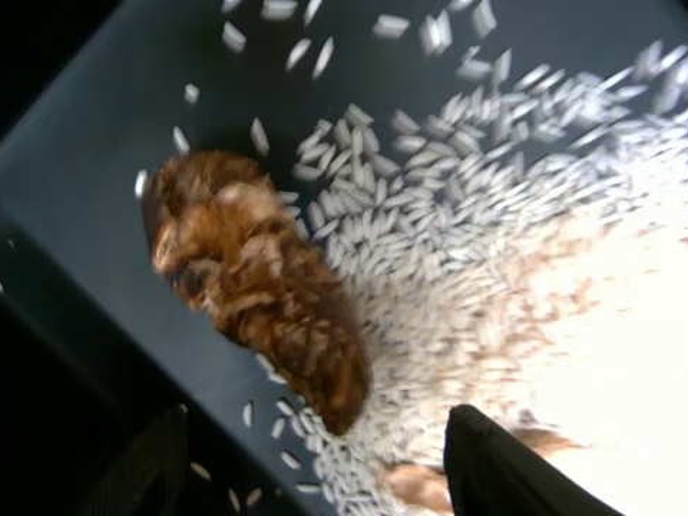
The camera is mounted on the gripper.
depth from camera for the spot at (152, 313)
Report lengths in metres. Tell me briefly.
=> 0.118 m, roughly.
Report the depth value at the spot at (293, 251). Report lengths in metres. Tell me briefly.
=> Estimated at 0.094 m.
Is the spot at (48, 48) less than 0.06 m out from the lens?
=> No
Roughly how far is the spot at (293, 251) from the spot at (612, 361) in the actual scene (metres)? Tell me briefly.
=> Estimated: 0.082 m.
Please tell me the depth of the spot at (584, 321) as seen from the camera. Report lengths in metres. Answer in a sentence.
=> That's 0.113 m.
